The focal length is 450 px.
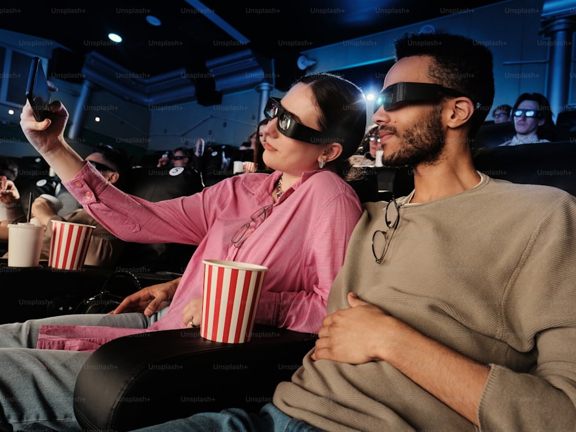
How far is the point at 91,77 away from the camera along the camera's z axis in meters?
10.1

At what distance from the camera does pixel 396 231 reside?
40.2 inches

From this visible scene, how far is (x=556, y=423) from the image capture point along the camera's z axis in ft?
2.09

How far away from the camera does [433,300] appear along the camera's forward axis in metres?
0.86

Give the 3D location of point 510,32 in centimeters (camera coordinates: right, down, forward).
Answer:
(298, -246, 601)

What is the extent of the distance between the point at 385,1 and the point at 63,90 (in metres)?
7.30

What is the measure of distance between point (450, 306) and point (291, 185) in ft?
1.97

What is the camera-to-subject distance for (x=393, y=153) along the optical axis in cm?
110

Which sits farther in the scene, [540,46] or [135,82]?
[135,82]

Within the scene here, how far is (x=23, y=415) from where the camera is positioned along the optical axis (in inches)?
35.4

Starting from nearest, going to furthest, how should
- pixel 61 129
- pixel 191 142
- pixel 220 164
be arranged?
1. pixel 61 129
2. pixel 220 164
3. pixel 191 142

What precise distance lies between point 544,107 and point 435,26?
3.65m

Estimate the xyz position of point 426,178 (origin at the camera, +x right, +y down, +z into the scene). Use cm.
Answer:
(33, -9, 107)

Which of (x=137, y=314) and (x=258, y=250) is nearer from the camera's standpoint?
(x=258, y=250)

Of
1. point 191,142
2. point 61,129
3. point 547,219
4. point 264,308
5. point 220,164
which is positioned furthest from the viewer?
point 191,142

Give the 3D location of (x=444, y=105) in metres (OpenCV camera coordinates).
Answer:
(0.38, -0.27, 1.10)

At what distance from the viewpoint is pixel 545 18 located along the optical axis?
561 cm

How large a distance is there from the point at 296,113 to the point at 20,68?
1004cm

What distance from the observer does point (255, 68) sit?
854 cm

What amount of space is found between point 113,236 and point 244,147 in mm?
3763

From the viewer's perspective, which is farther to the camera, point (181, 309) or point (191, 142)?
point (191, 142)

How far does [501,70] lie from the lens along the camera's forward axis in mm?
6151

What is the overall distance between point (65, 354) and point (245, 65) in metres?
8.32
